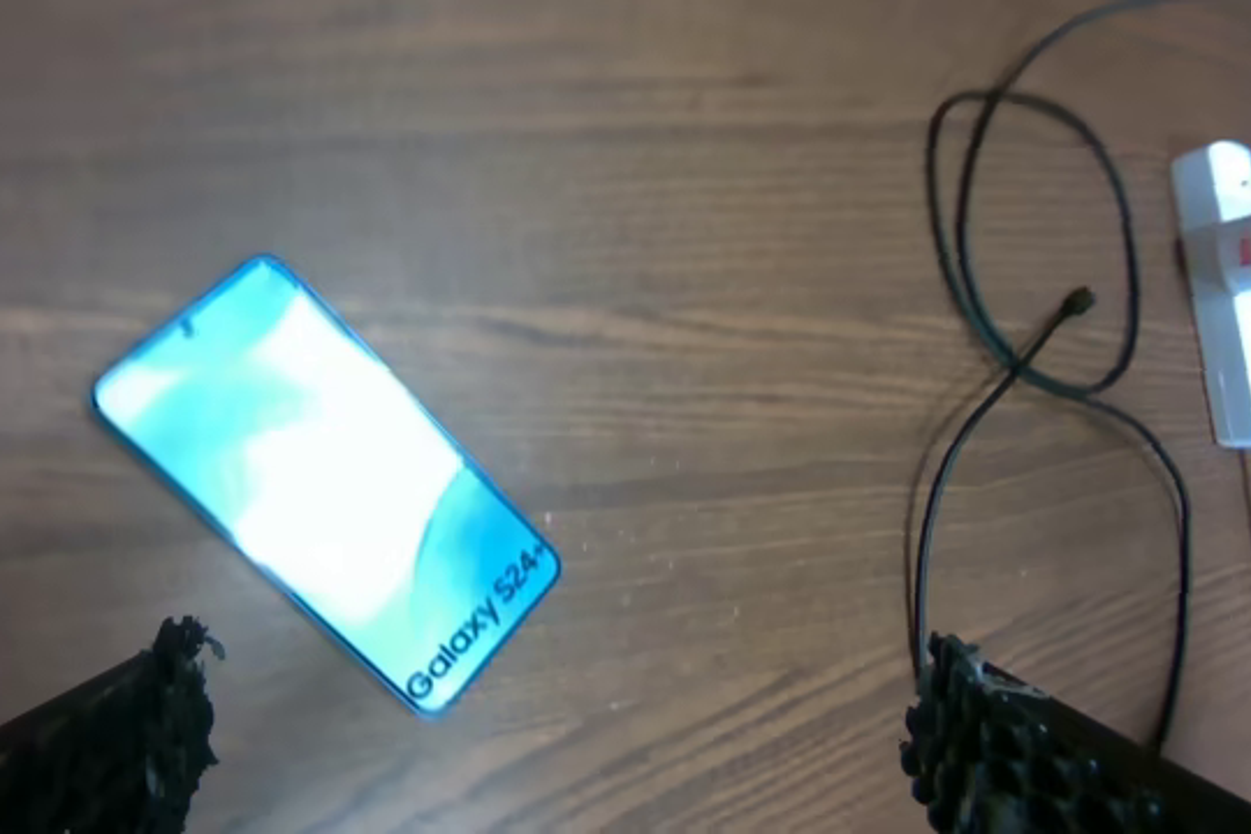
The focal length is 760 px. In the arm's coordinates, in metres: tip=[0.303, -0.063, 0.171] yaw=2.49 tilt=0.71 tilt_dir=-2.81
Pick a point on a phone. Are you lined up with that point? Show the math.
Phone: at (255, 401)
Spot straight below the gripper: (339, 574)
Gap right in the picture ≈ -0.029 m
Gap up in the picture ≈ 0.057 m
Picture right, in the arm's axes = (cos(yaw), sin(yaw)) = (cos(2.49), sin(2.49)) = (-0.795, 0.606)
Picture up, in the arm's axes = (-sin(yaw), cos(yaw)) = (-0.606, -0.795)
Move = gap right · picture right + gap up · picture up = -0.029 · (-0.795, 0.606) + 0.057 · (-0.606, -0.795) = (-0.011, -0.063) m
New position = tip + move = (0.303, -0.063) + (-0.011, -0.063) = (0.292, -0.126) m
Distance to move = √((-0.011)² + (-0.063)²) = 0.064 m
Lined up (within 0.02 m)? 0.064 ≥ 0.02, so no
